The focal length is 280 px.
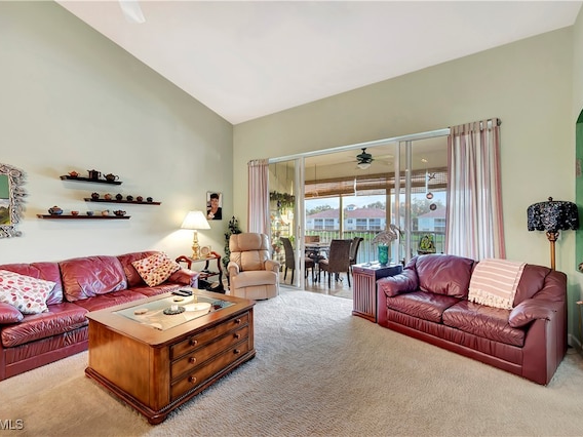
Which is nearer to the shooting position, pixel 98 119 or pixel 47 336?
pixel 47 336

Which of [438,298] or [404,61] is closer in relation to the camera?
[438,298]

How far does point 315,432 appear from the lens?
173cm

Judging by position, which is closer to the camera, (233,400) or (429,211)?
(233,400)

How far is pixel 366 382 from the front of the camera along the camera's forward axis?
7.45 ft

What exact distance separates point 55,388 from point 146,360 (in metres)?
1.01

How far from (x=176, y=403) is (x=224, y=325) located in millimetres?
621

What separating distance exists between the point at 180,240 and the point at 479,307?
4.42m

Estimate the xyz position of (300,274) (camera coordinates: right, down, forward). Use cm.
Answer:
(15, 105, 529)

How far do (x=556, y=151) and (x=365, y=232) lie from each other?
2.59 metres

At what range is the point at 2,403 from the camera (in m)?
1.94

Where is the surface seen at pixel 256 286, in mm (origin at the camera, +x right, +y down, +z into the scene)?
(-570, 1080, 4435)

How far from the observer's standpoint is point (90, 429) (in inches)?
67.2

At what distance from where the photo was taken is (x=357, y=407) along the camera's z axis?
6.45 feet

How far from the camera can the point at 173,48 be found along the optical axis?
3960 mm

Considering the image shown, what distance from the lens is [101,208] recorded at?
3.86 m

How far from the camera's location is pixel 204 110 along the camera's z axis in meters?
5.39

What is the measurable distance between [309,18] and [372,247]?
3467 mm

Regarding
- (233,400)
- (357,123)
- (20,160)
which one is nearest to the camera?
(233,400)

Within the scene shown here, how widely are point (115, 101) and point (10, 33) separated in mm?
1190

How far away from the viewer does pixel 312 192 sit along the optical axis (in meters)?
5.37

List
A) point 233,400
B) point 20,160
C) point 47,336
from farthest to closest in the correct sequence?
point 20,160
point 47,336
point 233,400

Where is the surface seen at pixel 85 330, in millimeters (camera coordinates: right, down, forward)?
(-2072, 1128, 2747)
